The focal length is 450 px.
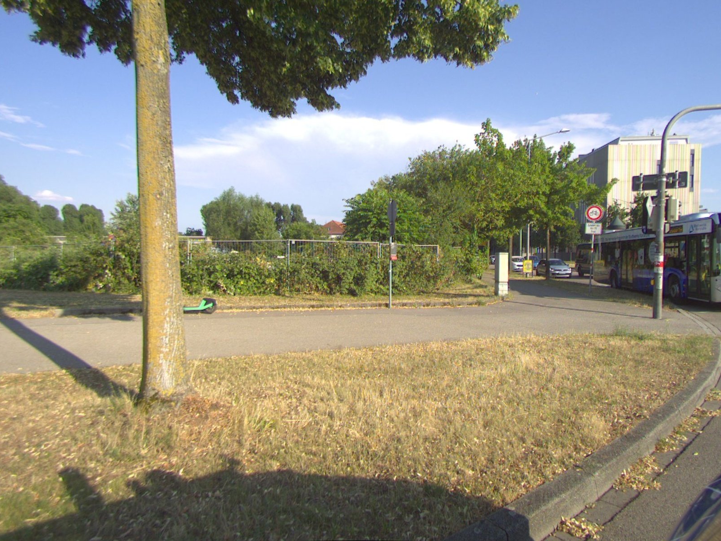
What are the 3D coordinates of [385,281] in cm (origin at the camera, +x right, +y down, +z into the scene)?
(96, 40, 1690)

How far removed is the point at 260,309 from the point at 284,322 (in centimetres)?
169

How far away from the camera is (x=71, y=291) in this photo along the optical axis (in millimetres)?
16575

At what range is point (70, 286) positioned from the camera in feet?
55.2

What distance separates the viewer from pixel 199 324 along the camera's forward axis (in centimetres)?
825

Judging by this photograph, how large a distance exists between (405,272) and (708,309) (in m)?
9.87

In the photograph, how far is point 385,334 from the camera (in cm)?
787

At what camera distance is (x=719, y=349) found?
23.3 ft

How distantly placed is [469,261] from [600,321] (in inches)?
572

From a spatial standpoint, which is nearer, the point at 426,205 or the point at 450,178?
the point at 426,205

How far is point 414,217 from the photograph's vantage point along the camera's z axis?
20213 mm

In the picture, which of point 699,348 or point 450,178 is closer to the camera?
point 699,348

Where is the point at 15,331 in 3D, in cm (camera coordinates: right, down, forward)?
(-562, 95, 730)

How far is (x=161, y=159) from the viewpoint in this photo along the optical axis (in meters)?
3.61

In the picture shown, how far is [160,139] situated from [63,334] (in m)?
5.06

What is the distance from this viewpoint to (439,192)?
21.1 meters

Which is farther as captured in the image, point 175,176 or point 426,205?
point 426,205

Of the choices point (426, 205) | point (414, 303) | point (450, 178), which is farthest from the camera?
point (450, 178)

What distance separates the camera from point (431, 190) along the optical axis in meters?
22.7

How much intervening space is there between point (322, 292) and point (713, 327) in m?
11.0

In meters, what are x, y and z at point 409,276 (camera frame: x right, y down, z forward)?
(1.89, 0.22, 17.34)

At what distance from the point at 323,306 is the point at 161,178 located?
774 centimetres

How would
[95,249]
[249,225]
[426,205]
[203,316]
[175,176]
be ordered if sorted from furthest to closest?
[249,225] > [426,205] > [95,249] > [203,316] > [175,176]
